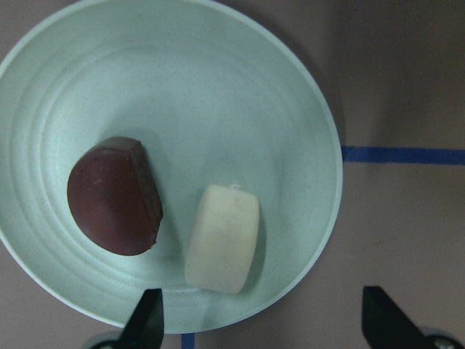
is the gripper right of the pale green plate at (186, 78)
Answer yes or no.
Yes.
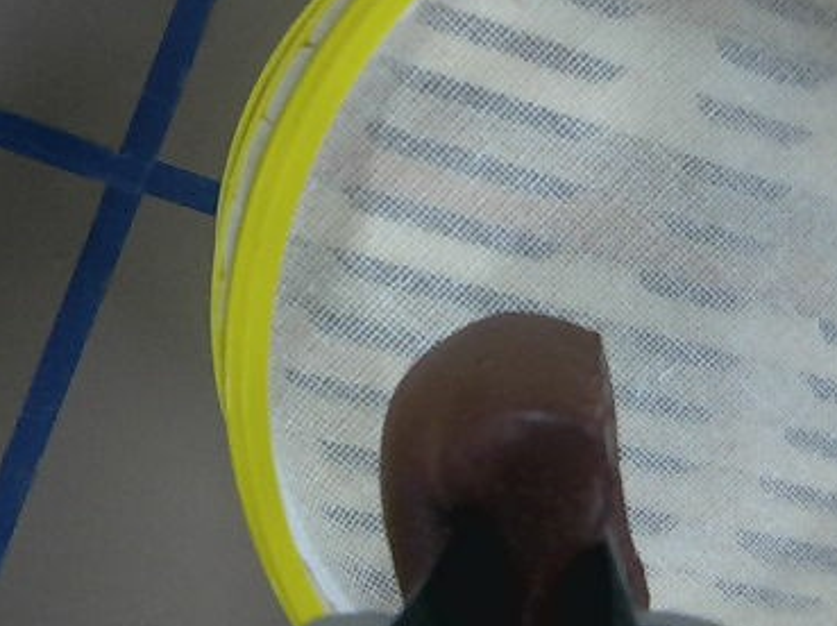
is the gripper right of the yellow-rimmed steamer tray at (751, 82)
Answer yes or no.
No.
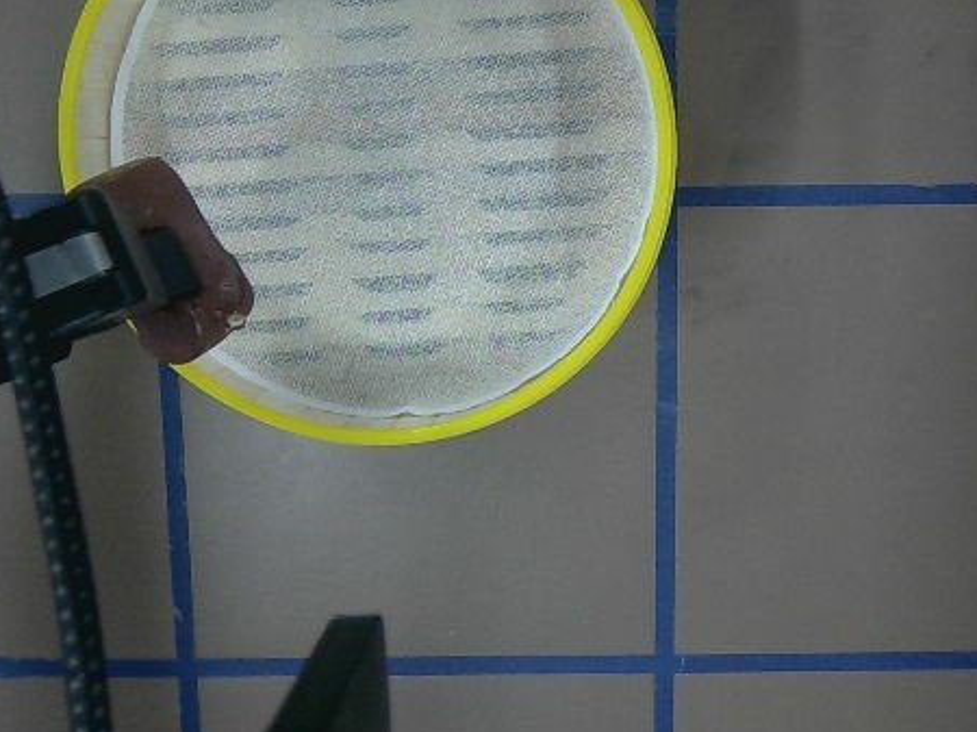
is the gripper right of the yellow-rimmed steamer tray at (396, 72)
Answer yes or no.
Yes.
